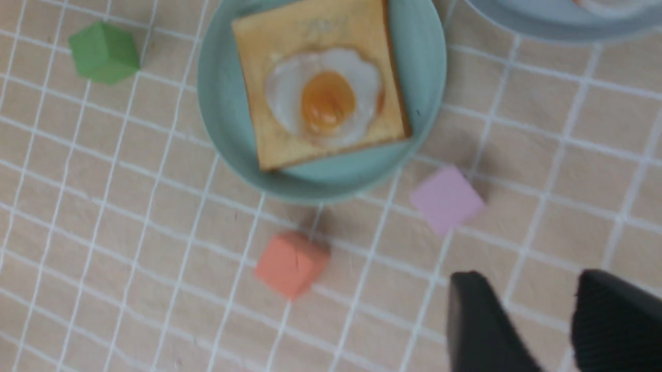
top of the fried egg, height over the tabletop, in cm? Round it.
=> About 3 centimetres.
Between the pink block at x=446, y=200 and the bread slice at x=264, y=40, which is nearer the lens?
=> The pink block.
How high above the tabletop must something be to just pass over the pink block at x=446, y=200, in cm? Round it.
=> About 3 centimetres.
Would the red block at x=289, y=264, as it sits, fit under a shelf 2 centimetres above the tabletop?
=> Nope.
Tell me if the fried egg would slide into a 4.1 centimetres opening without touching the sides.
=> Nope.
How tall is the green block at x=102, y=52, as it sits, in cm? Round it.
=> About 3 centimetres.
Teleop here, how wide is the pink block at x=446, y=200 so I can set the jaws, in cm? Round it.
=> About 3 centimetres.
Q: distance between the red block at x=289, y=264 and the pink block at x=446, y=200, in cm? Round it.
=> About 12 centimetres.
